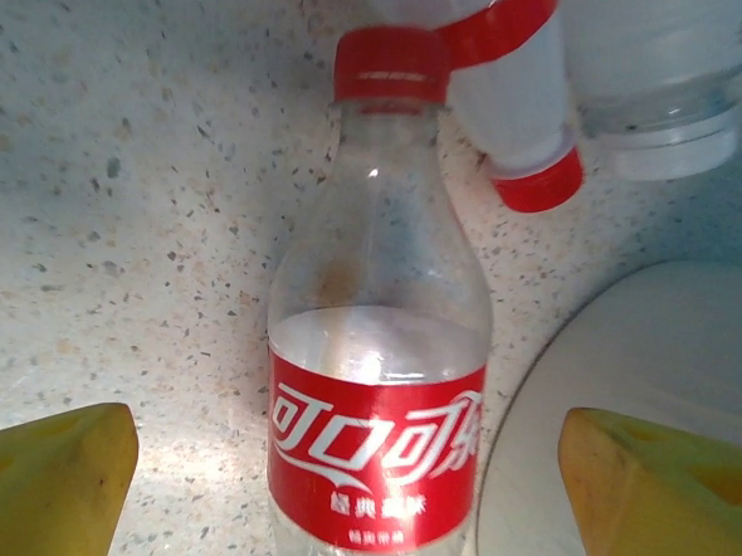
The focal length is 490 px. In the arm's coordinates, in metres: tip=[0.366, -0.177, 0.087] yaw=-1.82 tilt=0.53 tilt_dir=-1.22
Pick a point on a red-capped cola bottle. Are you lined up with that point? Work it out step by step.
Red-capped cola bottle: at (380, 320)
Where the gripper would land: (293, 373)
Offset right in the image ≈ 0.021 m
Offset up in the image ≈ 0.012 m
Image right, in the arm's axes = (cos(yaw), sin(yaw)) = (cos(-1.82), sin(-1.82)) = (-0.247, -0.969)
Image up, in the arm's axes = (-sin(yaw), cos(yaw)) = (0.969, -0.247)
Move = offset right × image right + offset up × image up = 0.021 × (-0.247, -0.969) + 0.012 × (0.969, -0.247) = (0.006, -0.023) m
Target = tip + move = (0.366, -0.177) + (0.006, -0.023) = (0.372, -0.200) m
Distance to move = √(0.006² + (-0.023)²) = 0.024 m
Lined up (within 0.02 m)? 0.024 ≥ 0.02, so no
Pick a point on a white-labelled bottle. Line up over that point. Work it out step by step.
White-labelled bottle: at (650, 18)
Where the gripper would land: (293, 373)
Offset right in the image ≈ 0.105 m
Offset up in the image ≈ 0.092 m
Image right, in the arm's axes = (cos(yaw), sin(yaw)) = (cos(-1.82), sin(-1.82)) = (-0.247, -0.969)
Image up, in the arm's axes = (-sin(yaw), cos(yaw)) = (0.969, -0.247)
Move = offset right × image right + offset up × image up = 0.105 × (-0.247, -0.969) + 0.092 × (0.969, -0.247) = (0.063, -0.124) m
Target = tip + move = (0.366, -0.177) + (0.063, -0.124) = (0.429, -0.301) m
Distance to move = √(0.063² + (-0.124)²) = 0.139 m
Lined up already (within 0.02 m)? 0.139 ≥ 0.02, so no
